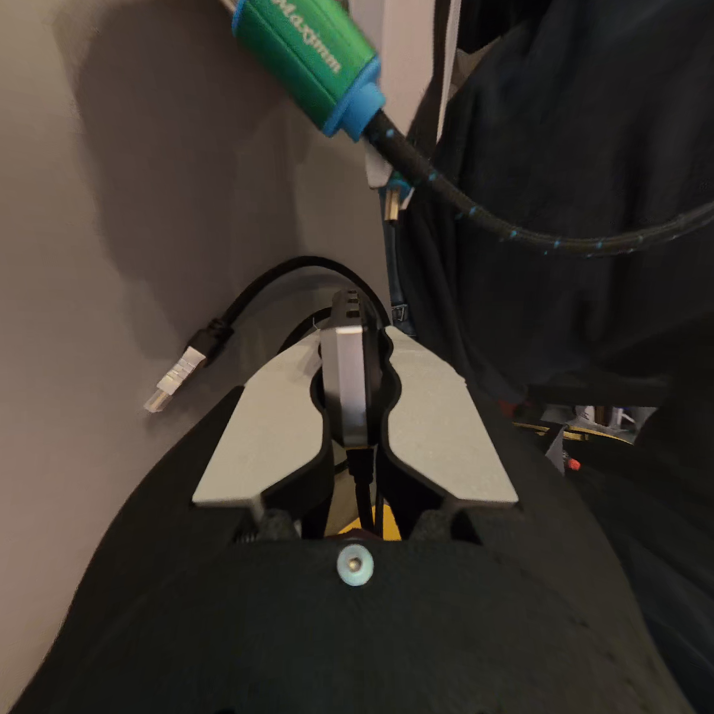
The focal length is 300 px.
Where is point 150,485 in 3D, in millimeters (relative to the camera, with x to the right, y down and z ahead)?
(-45, 28, 65)

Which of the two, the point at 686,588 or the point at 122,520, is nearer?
the point at 122,520

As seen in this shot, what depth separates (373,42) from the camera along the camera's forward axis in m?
0.071

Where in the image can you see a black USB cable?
(185, 367)

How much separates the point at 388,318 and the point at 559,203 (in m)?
0.168

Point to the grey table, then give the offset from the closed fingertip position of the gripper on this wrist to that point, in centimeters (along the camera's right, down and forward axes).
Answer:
(116, 193), offset (-11.7, -6.9, 0.3)

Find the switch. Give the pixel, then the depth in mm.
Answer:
[347,386], 87 mm

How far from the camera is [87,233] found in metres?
0.140

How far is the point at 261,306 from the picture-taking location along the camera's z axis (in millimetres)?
201

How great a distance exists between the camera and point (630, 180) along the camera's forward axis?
229 mm

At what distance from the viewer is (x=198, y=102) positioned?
166 mm

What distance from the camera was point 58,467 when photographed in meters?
0.140

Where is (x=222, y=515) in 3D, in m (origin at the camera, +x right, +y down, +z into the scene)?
(-0.027, 0.032, 0.060)

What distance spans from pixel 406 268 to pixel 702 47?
24.0 centimetres

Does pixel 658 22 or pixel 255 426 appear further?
pixel 658 22

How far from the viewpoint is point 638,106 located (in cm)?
21.4

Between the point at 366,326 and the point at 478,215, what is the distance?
0.149 ft

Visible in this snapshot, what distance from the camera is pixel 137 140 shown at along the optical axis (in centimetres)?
15.0

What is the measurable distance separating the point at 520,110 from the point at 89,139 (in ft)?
0.974

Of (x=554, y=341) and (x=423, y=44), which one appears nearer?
(x=423, y=44)
